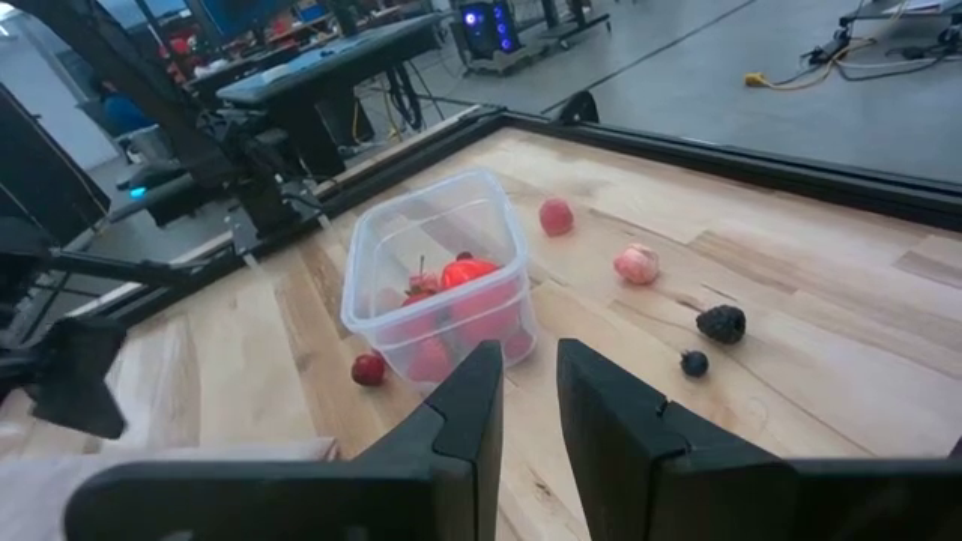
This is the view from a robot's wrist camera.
jaw tip to the dark berry at pixel 719,322 distance: 8.9in
jaw tip to the strawberry at pixel 429,370 distance: 8.8in
